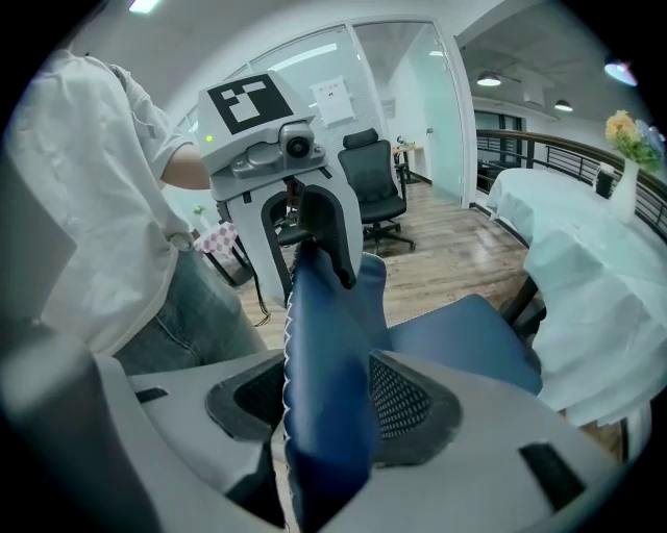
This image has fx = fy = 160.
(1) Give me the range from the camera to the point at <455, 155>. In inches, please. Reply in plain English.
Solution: The camera sees the point at <455, 155> at a depth of 54.7 inches.
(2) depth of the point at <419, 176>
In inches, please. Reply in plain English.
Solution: The camera is separated from the point at <419, 176> by 115.0 inches.
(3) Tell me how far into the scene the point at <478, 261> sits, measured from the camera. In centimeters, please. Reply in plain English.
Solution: The point at <478, 261> appears at a camera distance of 100.0 centimeters.
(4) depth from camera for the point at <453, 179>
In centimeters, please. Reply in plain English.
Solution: The range from the camera to the point at <453, 179> is 163.2 centimeters.
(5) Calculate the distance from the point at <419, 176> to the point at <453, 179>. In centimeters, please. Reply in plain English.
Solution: The straight-line distance between the point at <419, 176> and the point at <453, 179> is 159.0 centimeters.
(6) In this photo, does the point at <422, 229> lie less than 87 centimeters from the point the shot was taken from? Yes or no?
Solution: No
